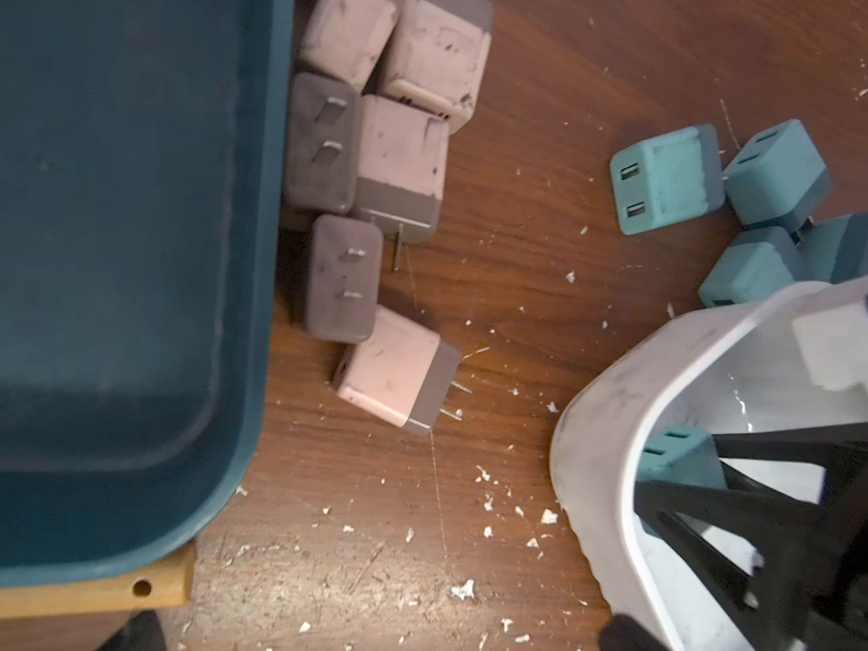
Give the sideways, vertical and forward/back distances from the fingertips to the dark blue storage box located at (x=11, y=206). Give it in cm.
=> left: 13.6; up: 5.6; forward: 11.1
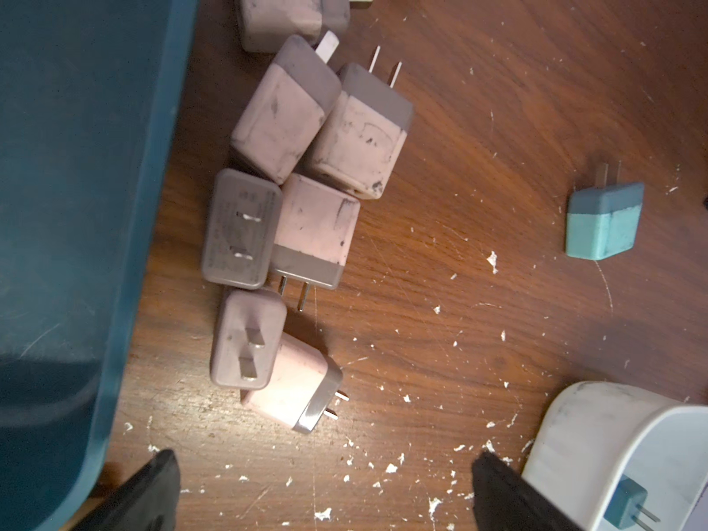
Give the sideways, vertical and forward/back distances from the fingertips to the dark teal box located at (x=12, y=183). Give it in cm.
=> left: 12.9; up: 6.5; forward: 6.5
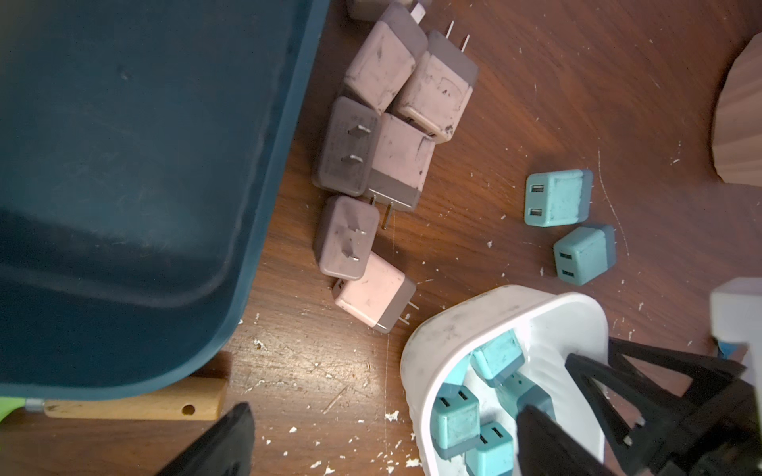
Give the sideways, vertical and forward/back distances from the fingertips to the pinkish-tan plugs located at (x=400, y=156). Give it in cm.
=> right: 1.2; up: 6.1; forward: 10.6
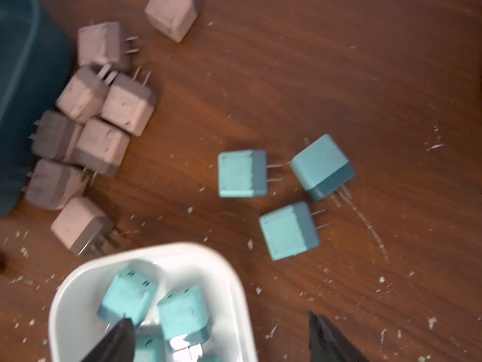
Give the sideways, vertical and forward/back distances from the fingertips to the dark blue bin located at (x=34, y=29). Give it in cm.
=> left: 15.5; up: 11.1; forward: 19.1
